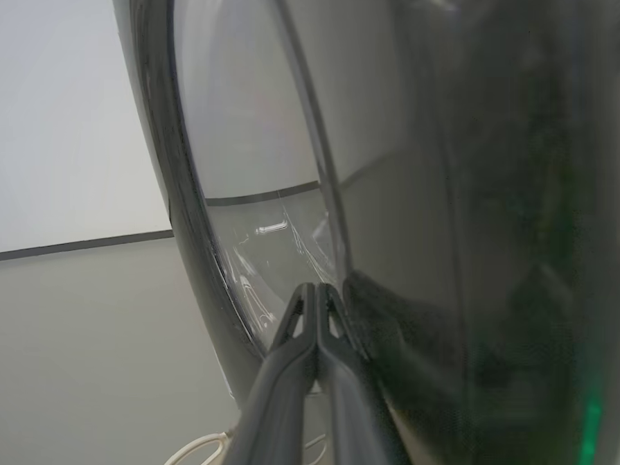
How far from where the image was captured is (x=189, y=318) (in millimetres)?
843

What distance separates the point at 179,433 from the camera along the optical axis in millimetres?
563

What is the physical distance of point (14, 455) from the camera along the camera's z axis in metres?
0.538

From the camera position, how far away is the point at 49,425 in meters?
0.592

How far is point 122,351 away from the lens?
29.76 inches

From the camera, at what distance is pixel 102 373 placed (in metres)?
0.708

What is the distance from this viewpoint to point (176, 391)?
0.646 metres

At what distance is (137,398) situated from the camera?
2.093ft
